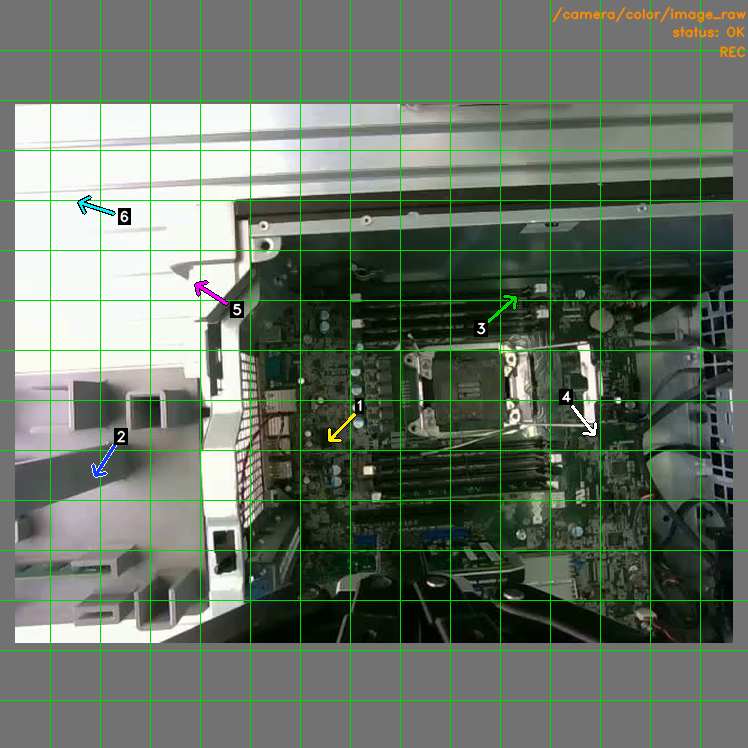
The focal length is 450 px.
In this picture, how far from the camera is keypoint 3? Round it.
I'd say 14 inches.
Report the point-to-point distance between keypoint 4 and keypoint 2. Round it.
It's about 16 inches.
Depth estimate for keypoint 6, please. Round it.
Depth: 15 inches.
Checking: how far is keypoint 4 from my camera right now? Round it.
Somewhere near 14 inches.
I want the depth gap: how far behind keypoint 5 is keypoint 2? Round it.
Keypoint 2 is farther by 4 inches.
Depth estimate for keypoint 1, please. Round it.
Maybe 14 inches.
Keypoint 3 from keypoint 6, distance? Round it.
I get 15 inches.
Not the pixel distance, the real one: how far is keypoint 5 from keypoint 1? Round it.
My estimate is 7 inches.
